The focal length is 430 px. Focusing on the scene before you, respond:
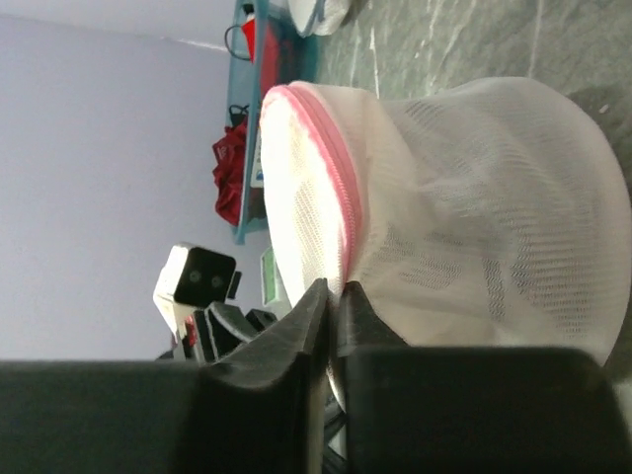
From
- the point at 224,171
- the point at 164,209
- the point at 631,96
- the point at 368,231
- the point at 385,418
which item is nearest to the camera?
the point at 385,418

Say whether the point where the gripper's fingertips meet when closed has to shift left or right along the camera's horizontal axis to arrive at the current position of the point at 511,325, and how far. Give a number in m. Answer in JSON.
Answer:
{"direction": "right", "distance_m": 0.060}

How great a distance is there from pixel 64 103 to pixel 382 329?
89.1 centimetres

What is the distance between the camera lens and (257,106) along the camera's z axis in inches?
21.34

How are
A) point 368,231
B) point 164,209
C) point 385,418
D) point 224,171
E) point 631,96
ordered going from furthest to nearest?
1. point 164,209
2. point 224,171
3. point 631,96
4. point 368,231
5. point 385,418

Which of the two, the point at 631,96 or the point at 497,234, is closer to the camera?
the point at 497,234

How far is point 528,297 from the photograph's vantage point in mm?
143

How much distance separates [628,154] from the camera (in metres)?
0.167

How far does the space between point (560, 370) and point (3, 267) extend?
0.879 m

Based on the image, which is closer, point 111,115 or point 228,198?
point 228,198

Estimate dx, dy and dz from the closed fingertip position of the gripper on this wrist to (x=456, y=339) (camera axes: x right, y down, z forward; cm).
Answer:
(4.0, 1.7, -0.7)

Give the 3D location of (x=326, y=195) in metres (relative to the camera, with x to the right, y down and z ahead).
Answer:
(0.004, -0.013, 0.136)

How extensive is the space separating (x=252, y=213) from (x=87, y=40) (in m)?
0.520

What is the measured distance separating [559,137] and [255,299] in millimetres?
733

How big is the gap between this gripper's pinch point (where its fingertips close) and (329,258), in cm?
1.9

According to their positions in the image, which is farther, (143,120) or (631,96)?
(143,120)

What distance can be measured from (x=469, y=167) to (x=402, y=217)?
33mm

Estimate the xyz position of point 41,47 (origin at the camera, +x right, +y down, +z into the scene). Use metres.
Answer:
(-0.493, -0.342, 0.814)

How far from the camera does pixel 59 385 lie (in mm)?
34

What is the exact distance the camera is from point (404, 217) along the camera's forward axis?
13.9 centimetres

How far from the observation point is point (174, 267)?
0.313 m

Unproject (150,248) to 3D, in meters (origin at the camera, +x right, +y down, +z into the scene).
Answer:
(-0.299, 0.020, 0.809)

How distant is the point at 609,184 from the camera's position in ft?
0.516

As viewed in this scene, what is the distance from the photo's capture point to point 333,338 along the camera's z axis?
3.56 inches

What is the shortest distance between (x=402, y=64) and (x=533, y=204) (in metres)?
0.244

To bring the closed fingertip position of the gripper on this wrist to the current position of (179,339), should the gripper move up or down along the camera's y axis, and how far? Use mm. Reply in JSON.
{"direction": "down", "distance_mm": 47}

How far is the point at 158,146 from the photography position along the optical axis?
84.5 centimetres
